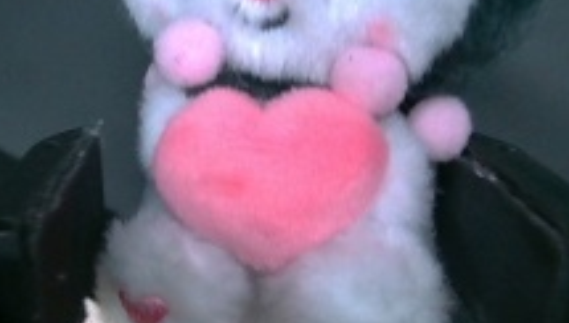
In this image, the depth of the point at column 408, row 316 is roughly 7.3 cm.
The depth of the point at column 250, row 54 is 8.3 cm.
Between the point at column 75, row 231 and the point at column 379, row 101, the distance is 4.7 cm.
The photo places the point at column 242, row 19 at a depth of 8.3 cm.
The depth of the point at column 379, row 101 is 8.0 cm.
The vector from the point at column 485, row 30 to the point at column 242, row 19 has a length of 3.4 cm.
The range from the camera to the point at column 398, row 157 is 7.9 cm.
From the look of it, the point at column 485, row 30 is 8.2 cm from the camera.
